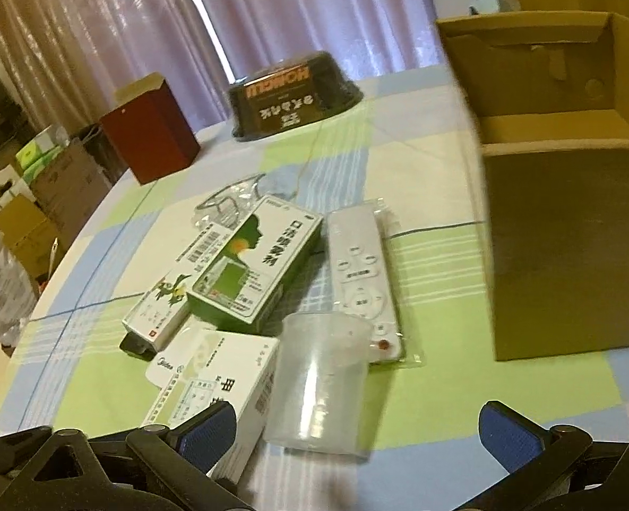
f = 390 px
Query: Need to know how much deeper the plastic cup at pixel column 320, row 383 is than the cardboard box at pixel column 620, row 240. Report lengths in mm. No need to be exact. Format: JSON
Result: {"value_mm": 71}
Query: Identify whichever of the point at column 247, row 412 and the point at column 126, row 126 lies farther from the camera. Format: JSON
Result: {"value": "point at column 126, row 126"}
Query: Estimate how far the cardboard box at pixel column 620, row 240 lies from the plastic cup at pixel column 320, row 383 in the physical scene. Report lengths in mm. No need to be exact. Format: JSON
Result: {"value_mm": 160}
Query: Is the separation between the point at column 39, row 256 and the camera under 2000 millimetres? Format: JSON
Result: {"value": true}
Query: I need the depth offset of the point at column 152, row 13 relative to the point at column 544, row 266, please. Report lengths in mm. No need to be exact. Format: JSON
Result: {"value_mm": 1107}
Query: distance camera the point at column 481, row 481
Report lengths in mm. No need to be exact. Format: JSON
Result: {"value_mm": 152}
Query: Are the camera and the point at column 129, row 412 less than 100 millimetres apart? Format: JSON
Result: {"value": false}
